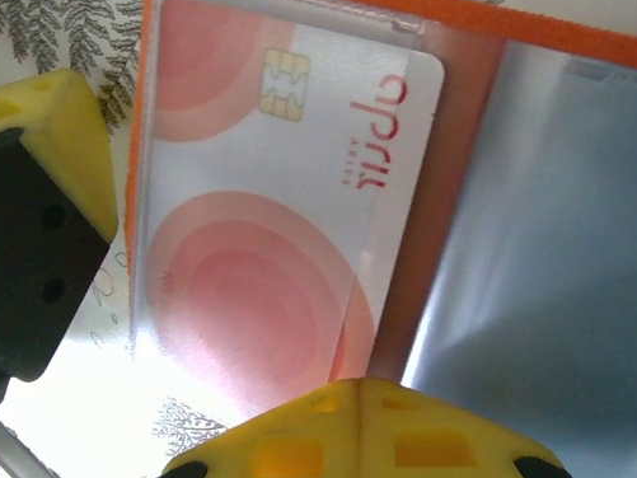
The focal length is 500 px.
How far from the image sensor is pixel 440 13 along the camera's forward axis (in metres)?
0.08

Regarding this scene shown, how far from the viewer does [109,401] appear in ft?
0.56

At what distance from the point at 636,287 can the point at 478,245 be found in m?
0.03

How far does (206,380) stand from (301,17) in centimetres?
8.9

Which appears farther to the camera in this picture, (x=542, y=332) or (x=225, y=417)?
(x=225, y=417)

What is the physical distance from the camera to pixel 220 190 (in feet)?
0.35

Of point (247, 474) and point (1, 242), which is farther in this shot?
point (1, 242)

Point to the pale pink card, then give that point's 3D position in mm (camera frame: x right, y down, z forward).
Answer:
(286, 164), at (-6, -15, 97)

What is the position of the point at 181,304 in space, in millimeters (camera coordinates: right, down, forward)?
(-33, 16, 124)

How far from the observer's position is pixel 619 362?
0.08 meters

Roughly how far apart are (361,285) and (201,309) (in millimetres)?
44

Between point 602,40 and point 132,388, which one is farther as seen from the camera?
point 132,388

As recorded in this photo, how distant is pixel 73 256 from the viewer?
11.4 centimetres

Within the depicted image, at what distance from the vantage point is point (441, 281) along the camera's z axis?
0.09m

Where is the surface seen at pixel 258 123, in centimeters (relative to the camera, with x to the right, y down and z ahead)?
(-1.2, -2.3, 9.8)

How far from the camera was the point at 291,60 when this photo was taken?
91 millimetres

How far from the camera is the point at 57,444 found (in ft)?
0.65
